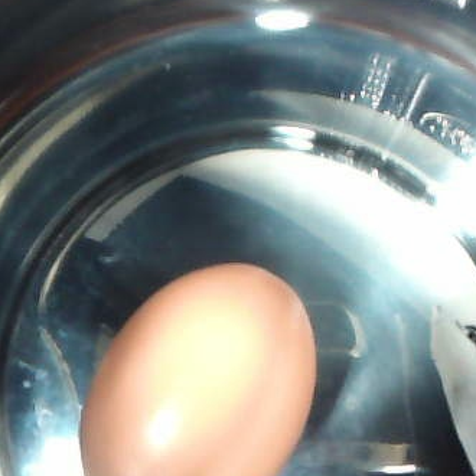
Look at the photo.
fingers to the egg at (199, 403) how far 0.8 in
